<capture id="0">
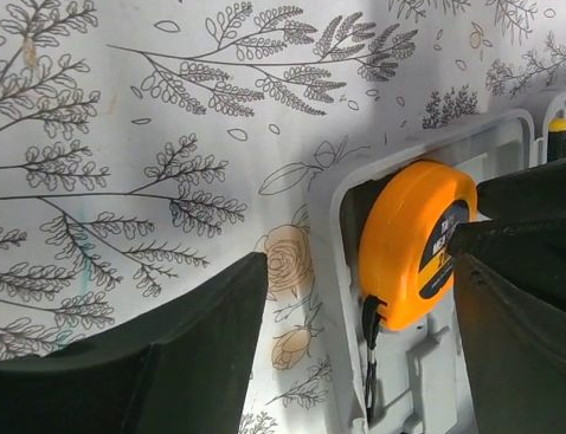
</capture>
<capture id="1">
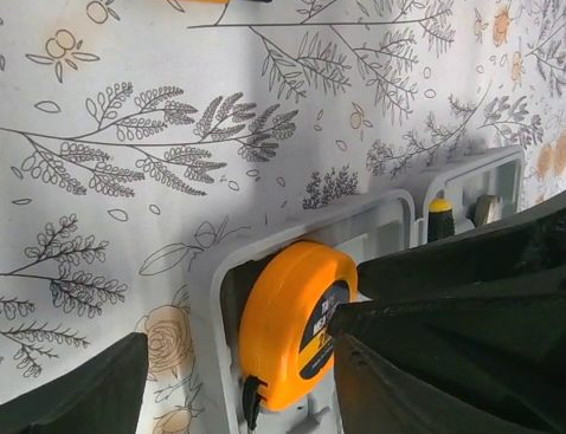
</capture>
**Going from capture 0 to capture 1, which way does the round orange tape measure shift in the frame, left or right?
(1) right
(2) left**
(2) left

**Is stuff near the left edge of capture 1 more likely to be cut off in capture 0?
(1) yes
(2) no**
(2) no

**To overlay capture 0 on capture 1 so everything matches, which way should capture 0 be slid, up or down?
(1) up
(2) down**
(2) down

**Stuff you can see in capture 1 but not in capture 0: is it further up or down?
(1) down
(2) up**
(2) up

